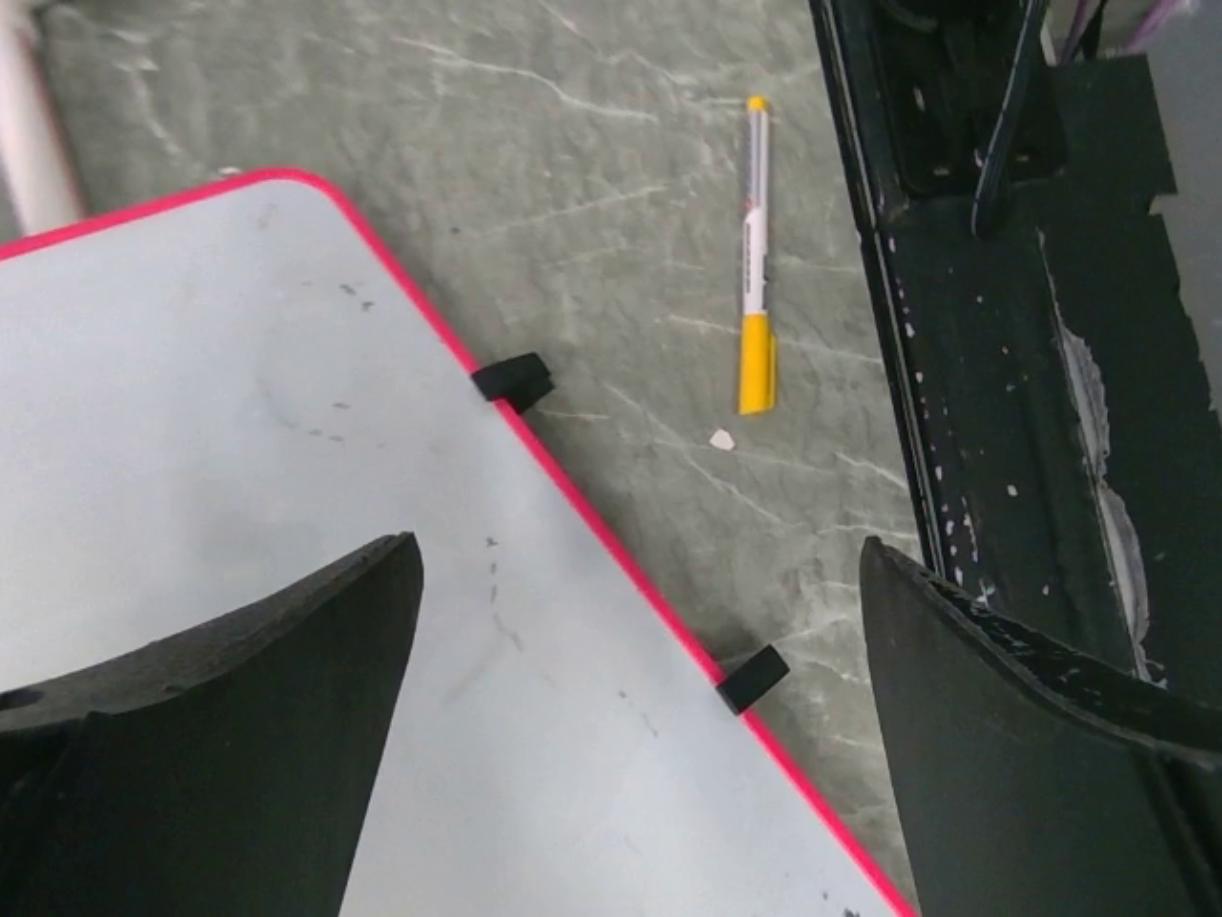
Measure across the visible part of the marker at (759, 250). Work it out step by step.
True size ≈ 14.0 cm
Edges: (755, 412), (763, 98)
Size in the image = √((763 − 755)² + (412 − 98)²) = 314 px
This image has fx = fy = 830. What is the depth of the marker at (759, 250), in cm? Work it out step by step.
Distance from the camera = focal length × true size / size in the image = 830 × 14.0 / 314 = 37.0 cm
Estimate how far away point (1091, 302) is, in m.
0.34
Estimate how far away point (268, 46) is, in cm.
39.3
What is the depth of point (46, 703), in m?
0.08
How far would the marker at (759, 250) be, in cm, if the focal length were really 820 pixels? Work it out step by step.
Distance from the camera = focal length × true size / size in the image = 820 × 14.0 / 314 = 36.6 cm
